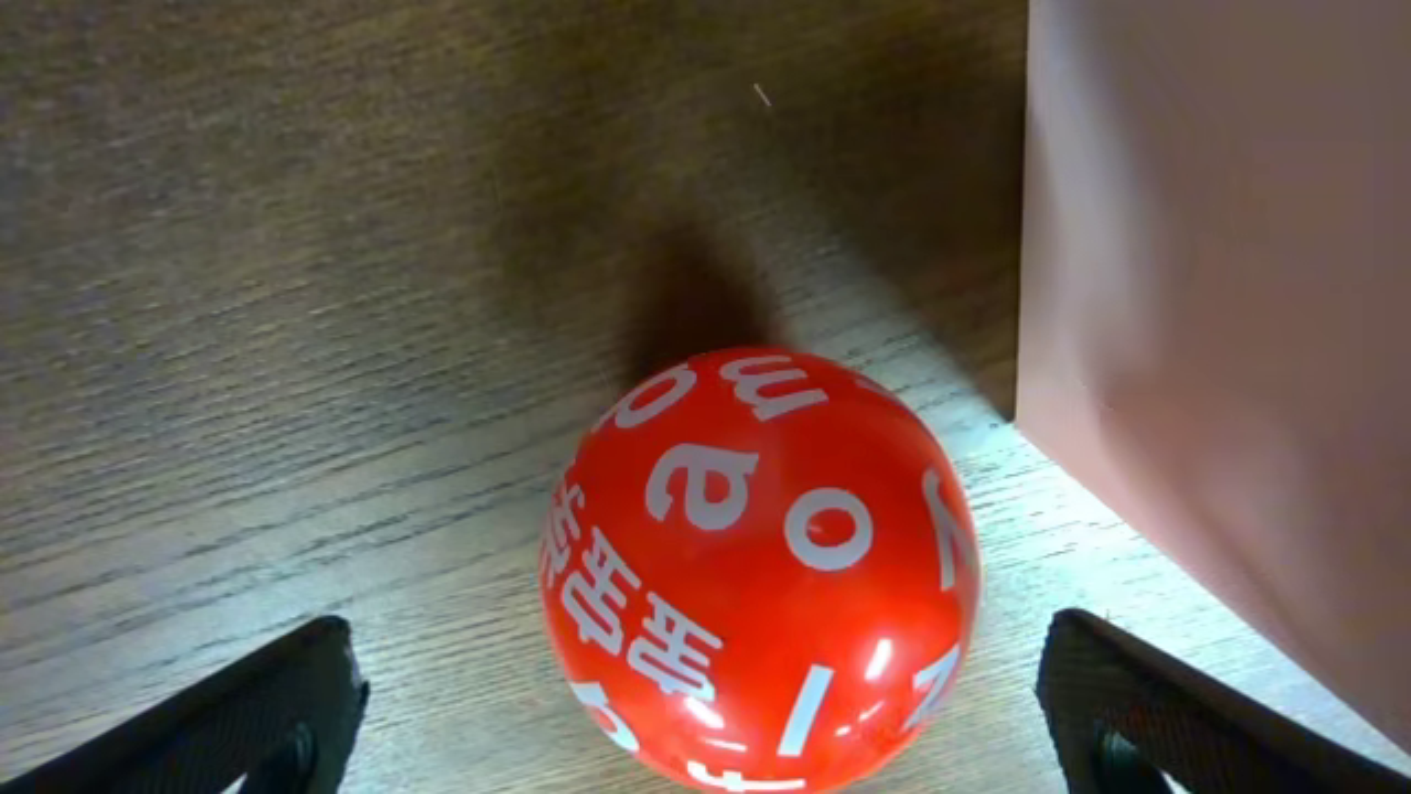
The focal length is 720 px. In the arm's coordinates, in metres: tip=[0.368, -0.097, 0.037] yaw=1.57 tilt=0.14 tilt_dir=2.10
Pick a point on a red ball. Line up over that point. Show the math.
Red ball: at (761, 561)
Going straight down, the gripper lands at: (700, 652)
Gap right in the picture ≈ 0.006 m
Gap up in the picture ≈ 0.021 m
Picture right, in the arm's axes = (cos(yaw), sin(yaw)) = (cos(1.57), sin(1.57)) = (0.001, 1.000)
Picture up, in the arm's axes = (-sin(yaw), cos(yaw)) = (-1.000, 0.001)
Move = gap right × picture right + gap up × picture up = 0.006 × (0.001, 1.000) + 0.021 × (-1.000, 0.001) = (-0.021, 0.006) m
Target = tip + move = (0.368, -0.097) + (-0.021, 0.006) = (0.347, -0.091) m
Length of the move = √((-0.021)² + 0.006²) = 0.022 m
Already lined up (within 0.02 m)? 0.022 ≥ 0.02, so no
